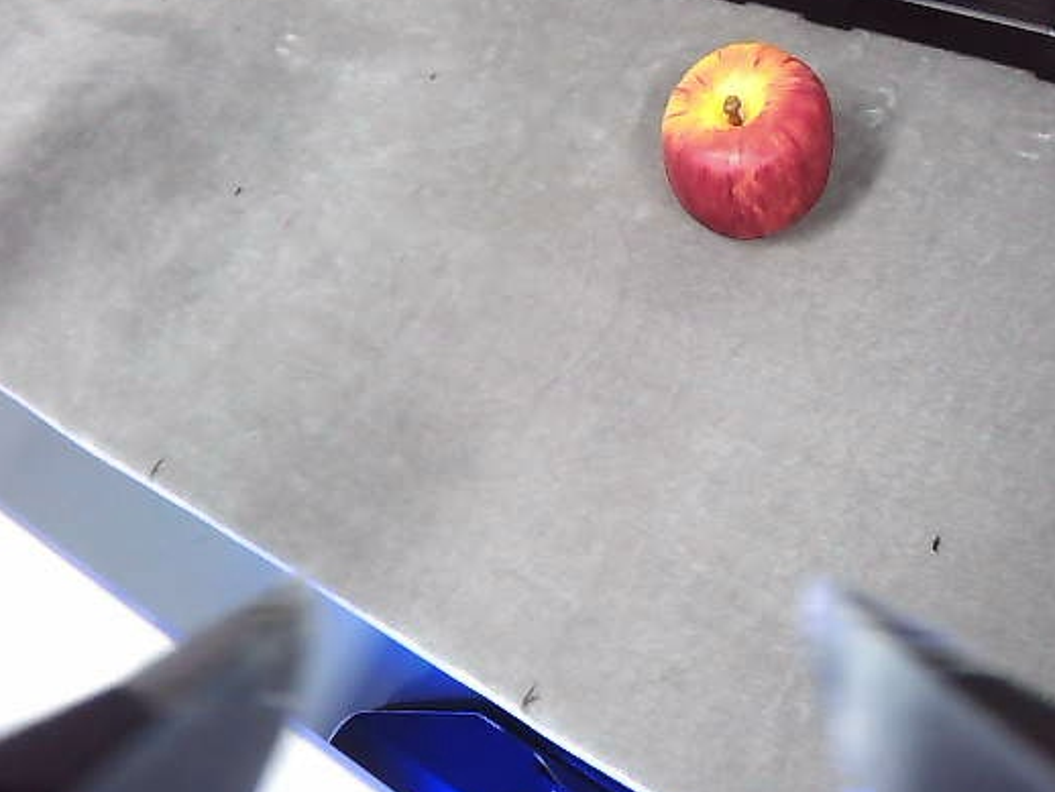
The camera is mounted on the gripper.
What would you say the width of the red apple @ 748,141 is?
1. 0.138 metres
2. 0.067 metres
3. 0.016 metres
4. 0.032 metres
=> 2.
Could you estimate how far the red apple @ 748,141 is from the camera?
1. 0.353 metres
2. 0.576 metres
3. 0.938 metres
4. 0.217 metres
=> 1.
